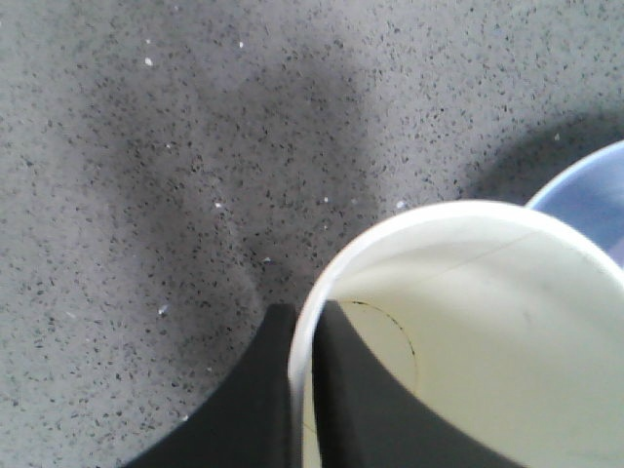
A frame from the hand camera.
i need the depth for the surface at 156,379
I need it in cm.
The camera is 24.0 centimetres from the surface at 156,379.
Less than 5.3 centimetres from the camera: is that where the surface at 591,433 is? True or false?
false
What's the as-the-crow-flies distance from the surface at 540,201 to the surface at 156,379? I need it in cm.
It's about 20.0 centimetres.
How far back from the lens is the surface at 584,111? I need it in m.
0.253 metres.
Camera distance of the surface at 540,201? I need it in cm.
It's about 21.6 centimetres away.
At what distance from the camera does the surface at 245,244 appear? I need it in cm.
The depth is 24.5 centimetres.
